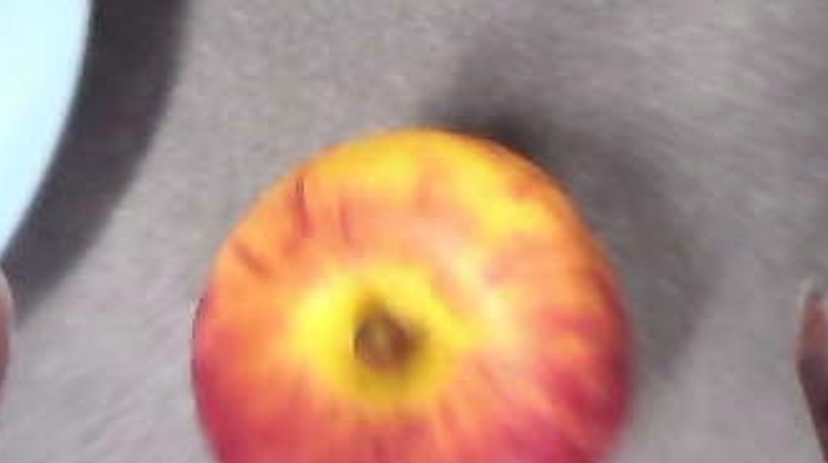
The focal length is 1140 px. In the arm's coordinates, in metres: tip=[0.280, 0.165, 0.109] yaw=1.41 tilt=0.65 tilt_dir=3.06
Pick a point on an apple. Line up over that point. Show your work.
Apple: pixel (414, 352)
Going straight down, the gripper lands at: (421, 333)
Error right in the picture ≈ -0.002 m
Error up in the picture ≈ -0.002 m
Picture right, in the arm's axes = (cos(yaw), sin(yaw)) = (cos(1.41), sin(1.41)) = (0.160, 0.987)
Picture up, in the arm's axes = (-sin(yaw), cos(yaw)) = (-0.987, 0.160)
Move = error right × picture right + error up × picture up = -0.002 × (0.160, 0.987) + (-0.002) × (-0.987, 0.160) = (0.002, -0.002) m
Target = tip + move = (0.280, 0.165) + (0.002, -0.002) = (0.282, 0.163) m
Length of the move = √(0.002² + (-0.002)²) = 0.003 m
Lined up already (within 0.02 m)? 0.003 < 0.02, so yes
